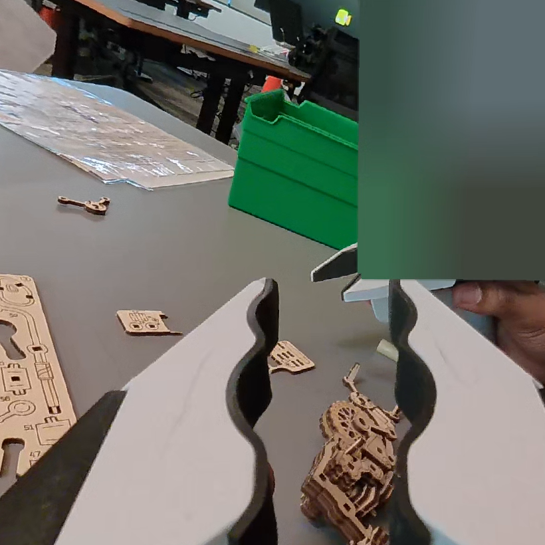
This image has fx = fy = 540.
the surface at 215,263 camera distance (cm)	42.8
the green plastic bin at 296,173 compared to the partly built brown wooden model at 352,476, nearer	partly built brown wooden model
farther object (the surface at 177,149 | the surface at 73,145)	surface at 177,149
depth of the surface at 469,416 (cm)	8.2
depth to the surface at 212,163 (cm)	68.0
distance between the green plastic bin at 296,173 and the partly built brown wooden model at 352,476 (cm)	36.9
